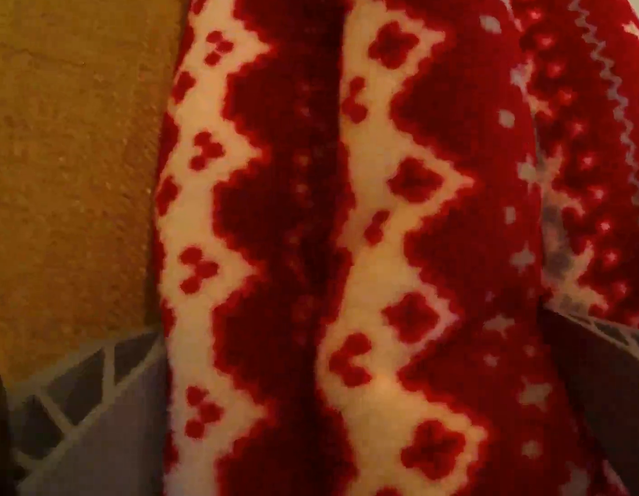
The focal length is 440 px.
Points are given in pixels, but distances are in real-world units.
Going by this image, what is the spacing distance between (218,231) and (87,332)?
3.5 cm

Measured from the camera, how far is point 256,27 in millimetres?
109

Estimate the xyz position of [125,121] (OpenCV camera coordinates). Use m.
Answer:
(-0.051, -0.032, 0.115)

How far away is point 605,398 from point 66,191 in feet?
0.401

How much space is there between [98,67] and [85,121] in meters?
0.017

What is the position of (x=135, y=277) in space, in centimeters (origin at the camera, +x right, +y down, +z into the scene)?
(-4.3, 0.7, 10.6)

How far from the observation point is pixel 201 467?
87mm

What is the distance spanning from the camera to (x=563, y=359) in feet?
0.278

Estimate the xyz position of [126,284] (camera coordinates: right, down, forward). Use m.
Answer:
(-0.044, 0.009, 0.105)

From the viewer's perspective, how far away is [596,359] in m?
0.076

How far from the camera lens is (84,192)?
4.14 inches

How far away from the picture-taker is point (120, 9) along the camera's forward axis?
123 millimetres

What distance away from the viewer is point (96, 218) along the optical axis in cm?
10.5

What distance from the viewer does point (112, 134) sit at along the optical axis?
0.369 ft

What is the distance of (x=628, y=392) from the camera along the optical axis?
0.226ft
